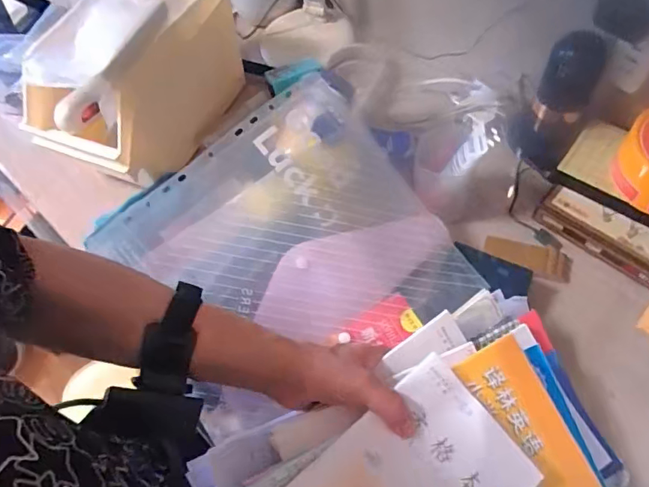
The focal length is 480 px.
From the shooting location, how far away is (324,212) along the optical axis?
50.9 centimetres

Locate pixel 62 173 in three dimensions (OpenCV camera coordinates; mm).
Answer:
(-396, -106, 746)

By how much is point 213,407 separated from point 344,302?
169 millimetres

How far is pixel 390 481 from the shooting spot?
1.176 feet

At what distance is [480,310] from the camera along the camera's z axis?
45.8 centimetres

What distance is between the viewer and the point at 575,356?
49.7cm

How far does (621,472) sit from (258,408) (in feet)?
1.133

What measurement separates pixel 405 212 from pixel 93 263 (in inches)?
12.28

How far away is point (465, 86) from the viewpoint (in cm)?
67.1

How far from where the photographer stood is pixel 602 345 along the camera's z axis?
497 mm

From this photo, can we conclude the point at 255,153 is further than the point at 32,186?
No

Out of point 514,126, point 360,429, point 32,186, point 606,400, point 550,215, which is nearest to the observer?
point 360,429

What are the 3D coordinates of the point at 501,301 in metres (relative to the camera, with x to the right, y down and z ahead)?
(0.174, 0.058, 0.462)

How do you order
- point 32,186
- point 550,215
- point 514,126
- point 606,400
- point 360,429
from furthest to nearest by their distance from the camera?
point 32,186 > point 514,126 > point 550,215 > point 606,400 > point 360,429

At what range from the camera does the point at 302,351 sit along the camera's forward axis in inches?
14.78

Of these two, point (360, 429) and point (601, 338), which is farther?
point (601, 338)

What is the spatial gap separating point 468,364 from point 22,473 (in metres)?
0.312

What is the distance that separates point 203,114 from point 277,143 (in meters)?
0.211

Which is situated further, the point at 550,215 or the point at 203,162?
the point at 550,215

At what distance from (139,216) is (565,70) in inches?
19.18

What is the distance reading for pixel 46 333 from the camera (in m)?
0.344

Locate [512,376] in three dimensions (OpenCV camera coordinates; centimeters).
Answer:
(15.8, 11.2, 39.4)

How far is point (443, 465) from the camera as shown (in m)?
0.359
